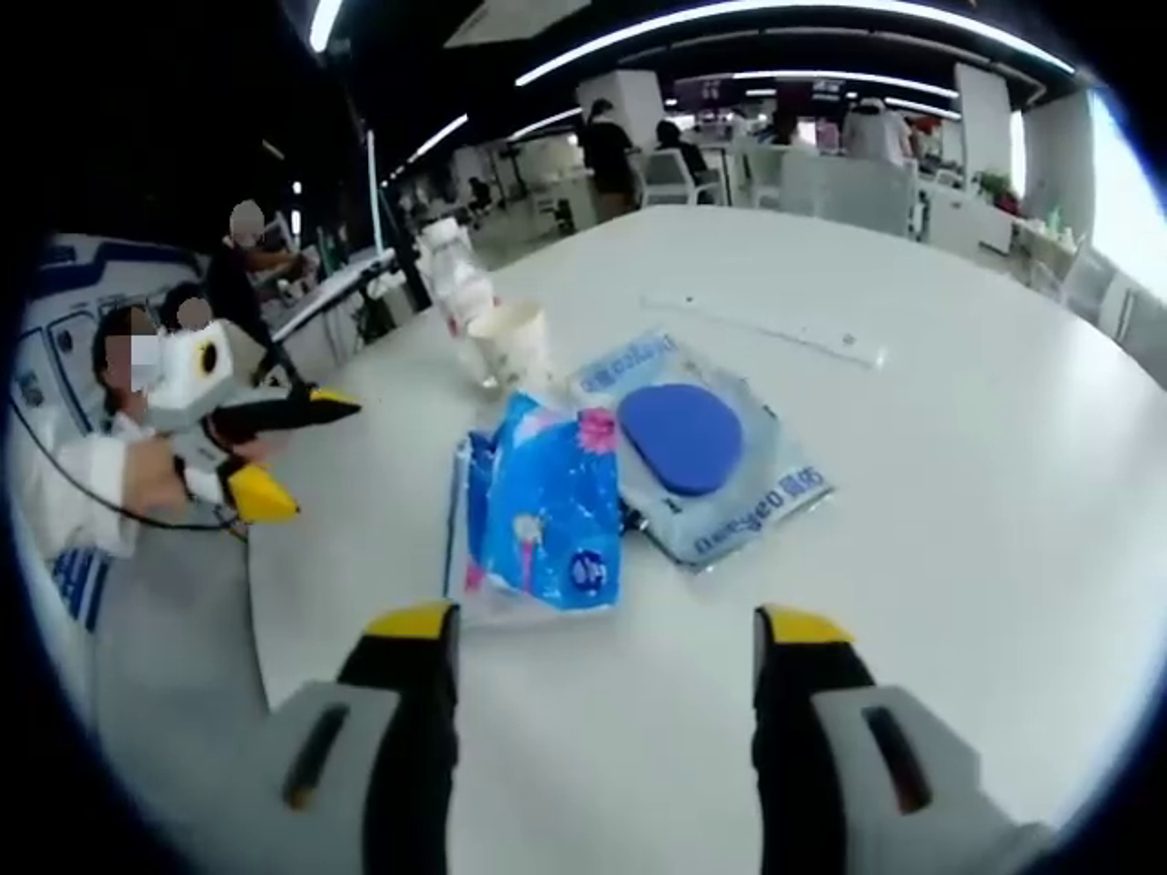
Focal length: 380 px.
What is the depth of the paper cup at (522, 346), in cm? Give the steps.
Real span ≈ 5.6 cm
Opposite edges: (481, 352), (548, 343)
Span in pixels = sqrt((548 - 481)^2 + (352 - 343)^2) = 68 px
Depth = focal length * real span / span in pixels = 380 * 5.6 / 68 = 31.3 cm
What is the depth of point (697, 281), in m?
0.475
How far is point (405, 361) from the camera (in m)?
0.509
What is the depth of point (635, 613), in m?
0.187
